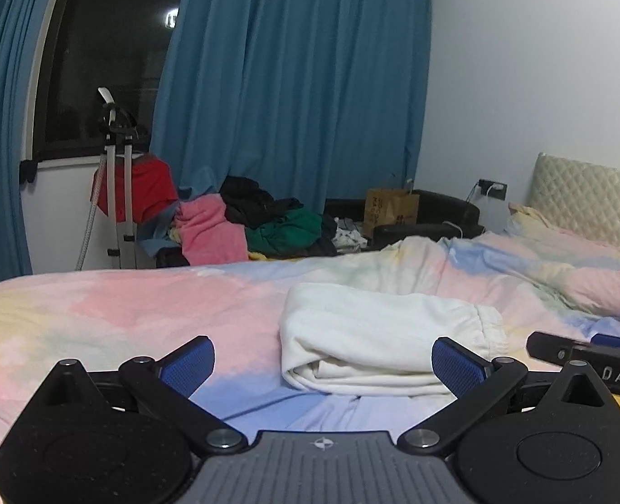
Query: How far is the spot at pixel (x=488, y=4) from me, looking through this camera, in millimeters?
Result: About 1515 millimeters.
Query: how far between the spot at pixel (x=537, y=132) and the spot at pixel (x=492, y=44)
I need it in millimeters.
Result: approx 666 millimeters
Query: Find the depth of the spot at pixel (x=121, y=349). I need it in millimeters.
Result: Around 511 millimeters.
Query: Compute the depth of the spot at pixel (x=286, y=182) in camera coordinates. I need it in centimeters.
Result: 205.8 centimeters.
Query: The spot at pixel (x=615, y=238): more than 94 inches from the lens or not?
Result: no
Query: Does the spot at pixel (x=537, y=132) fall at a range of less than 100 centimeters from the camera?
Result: no
